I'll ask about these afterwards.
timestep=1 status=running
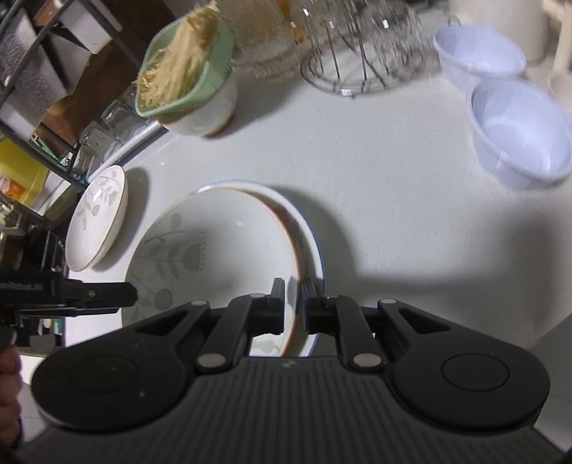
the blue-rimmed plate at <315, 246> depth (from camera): 16.5 centimetres
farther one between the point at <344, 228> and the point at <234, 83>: The point at <234, 83>
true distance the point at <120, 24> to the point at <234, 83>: 23.7 centimetres
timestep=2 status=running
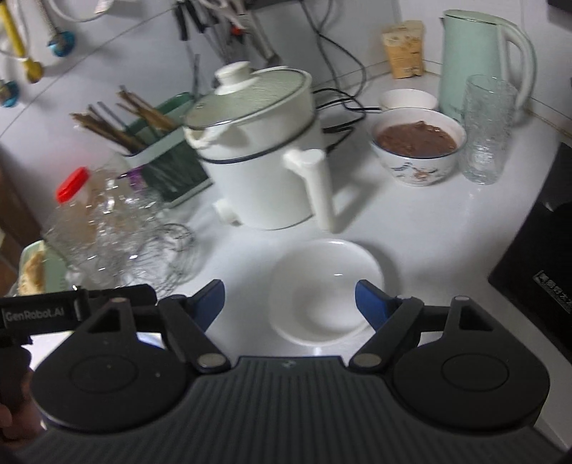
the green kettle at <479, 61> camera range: 29.5 centimetres
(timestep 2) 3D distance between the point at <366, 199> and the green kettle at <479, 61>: 32.0 centimetres
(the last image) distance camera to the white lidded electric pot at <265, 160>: 28.3 centimetres
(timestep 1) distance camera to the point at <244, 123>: 32.2 centimetres
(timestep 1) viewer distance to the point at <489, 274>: 15.4 centimetres
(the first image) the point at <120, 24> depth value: 25.9 centimetres
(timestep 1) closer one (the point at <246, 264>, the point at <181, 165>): The point at <246, 264>
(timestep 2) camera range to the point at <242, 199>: 33.4 centimetres
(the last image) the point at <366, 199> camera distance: 37.1 centimetres
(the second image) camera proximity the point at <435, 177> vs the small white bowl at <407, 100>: The point at <435, 177>
